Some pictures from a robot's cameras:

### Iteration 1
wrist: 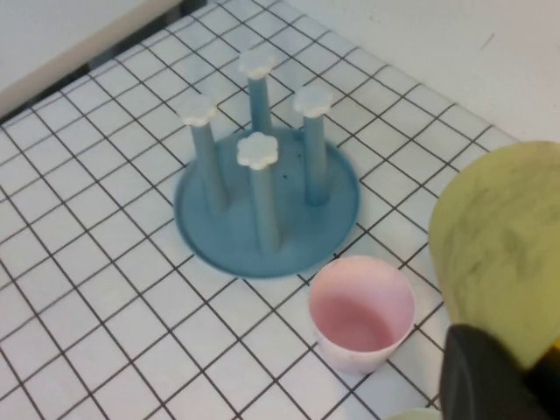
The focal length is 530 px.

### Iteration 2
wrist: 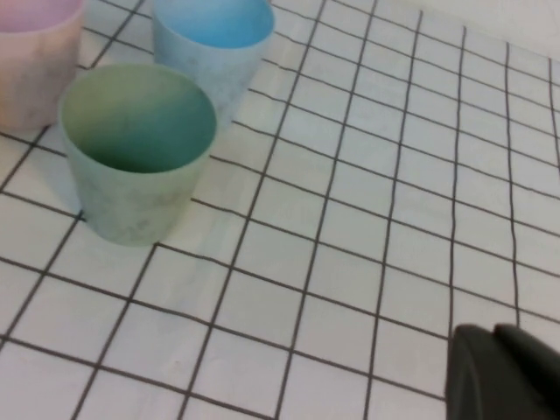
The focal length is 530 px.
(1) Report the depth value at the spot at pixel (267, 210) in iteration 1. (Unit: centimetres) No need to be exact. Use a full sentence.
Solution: In camera coordinates, the spot at pixel (267, 210) in iteration 1 has a depth of 47 centimeters.
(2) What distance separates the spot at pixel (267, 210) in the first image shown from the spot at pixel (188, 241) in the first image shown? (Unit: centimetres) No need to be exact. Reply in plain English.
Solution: Straight-line distance, the spot at pixel (267, 210) in the first image shown to the spot at pixel (188, 241) in the first image shown: 9 centimeters.
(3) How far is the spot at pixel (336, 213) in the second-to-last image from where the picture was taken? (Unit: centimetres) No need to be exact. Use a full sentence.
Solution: From the lens, the spot at pixel (336, 213) in the second-to-last image is about 52 centimeters away.
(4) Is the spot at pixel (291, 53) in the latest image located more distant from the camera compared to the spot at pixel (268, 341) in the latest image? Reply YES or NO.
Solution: YES
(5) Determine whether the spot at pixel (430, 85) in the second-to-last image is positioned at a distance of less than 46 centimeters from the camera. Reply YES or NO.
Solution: NO
